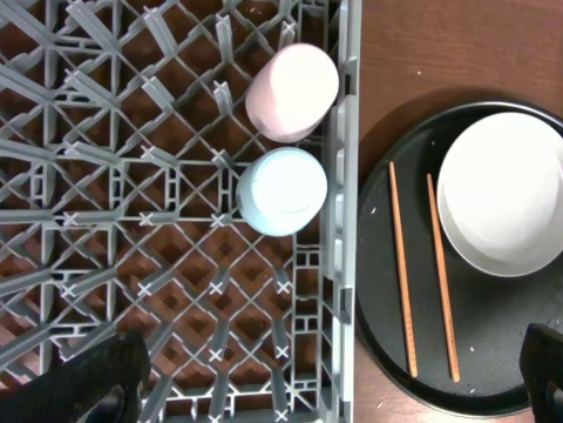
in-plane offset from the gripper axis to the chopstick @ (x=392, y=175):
6.0cm to the right, 7.6cm down
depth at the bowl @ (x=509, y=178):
45.1cm
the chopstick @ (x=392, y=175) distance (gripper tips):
33.8cm
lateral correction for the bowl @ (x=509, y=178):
right
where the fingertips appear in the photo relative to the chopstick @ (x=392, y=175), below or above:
below
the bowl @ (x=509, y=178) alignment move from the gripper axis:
20.4cm to the right, 9.0cm down
